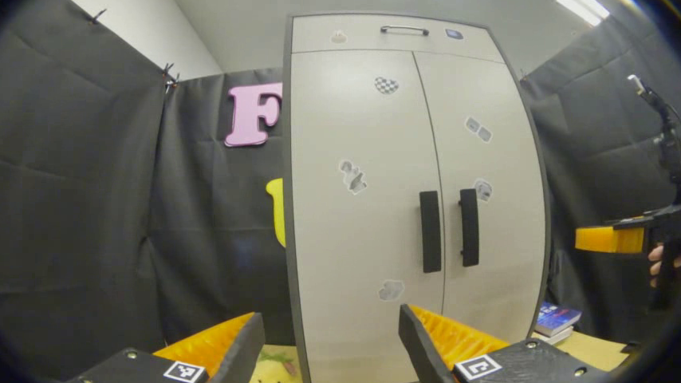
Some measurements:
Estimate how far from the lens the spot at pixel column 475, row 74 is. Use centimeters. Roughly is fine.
46 cm
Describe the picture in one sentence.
A tall pale double-door cabinet with stickers and black handles stands in front of black curtains, with orange and black gripper jaws in the foreground and another orange-tipped device held at the right.
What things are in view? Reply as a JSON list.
["pale double-door cabinet", "black door handles", "metal drawer handle", "stickers", "pink letter F", "yellow shape partly hidden by the cabinet", "black curtains", "books", "orange and black gripper jaws", "hand", "ceiling light"]
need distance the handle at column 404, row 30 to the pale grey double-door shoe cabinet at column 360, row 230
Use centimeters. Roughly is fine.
52 cm
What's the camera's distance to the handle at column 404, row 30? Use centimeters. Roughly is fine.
48 cm
